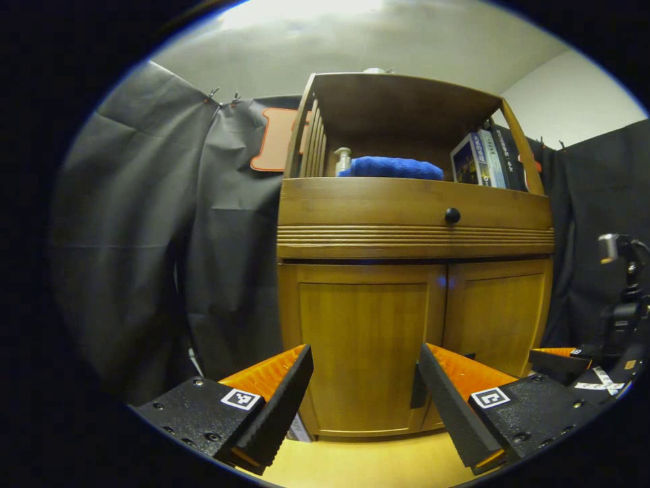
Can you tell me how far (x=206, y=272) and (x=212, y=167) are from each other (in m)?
0.421

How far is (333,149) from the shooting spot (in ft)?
2.643

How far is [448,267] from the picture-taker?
0.306 metres

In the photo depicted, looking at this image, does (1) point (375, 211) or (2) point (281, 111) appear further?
(2) point (281, 111)

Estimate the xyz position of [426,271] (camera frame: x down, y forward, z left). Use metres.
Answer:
(0.049, 0.310, -0.157)

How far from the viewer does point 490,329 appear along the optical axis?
28.9 cm

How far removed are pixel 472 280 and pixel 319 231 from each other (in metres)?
0.275

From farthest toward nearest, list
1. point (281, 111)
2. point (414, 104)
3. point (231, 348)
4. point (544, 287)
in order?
point (281, 111) > point (231, 348) > point (414, 104) > point (544, 287)

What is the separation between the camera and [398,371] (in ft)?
1.019

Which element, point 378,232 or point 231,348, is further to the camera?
point 231,348

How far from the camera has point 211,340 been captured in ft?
1.896

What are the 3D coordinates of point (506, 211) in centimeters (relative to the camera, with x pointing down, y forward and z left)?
(-7.1, 28.7, -32.2)

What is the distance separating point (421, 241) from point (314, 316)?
0.218m

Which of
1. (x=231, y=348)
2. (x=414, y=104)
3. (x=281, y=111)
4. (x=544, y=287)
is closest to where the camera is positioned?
(x=544, y=287)

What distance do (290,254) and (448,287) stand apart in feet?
0.860

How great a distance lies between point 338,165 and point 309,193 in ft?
1.023

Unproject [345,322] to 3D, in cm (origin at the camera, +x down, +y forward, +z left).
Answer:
(14.6, 33.1, -3.0)

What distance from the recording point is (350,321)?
33.0 cm

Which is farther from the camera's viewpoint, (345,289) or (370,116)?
(370,116)

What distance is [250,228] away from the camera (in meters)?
0.692

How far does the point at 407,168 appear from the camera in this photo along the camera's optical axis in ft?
1.181

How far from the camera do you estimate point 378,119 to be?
0.653m

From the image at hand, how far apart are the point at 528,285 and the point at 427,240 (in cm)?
26.0
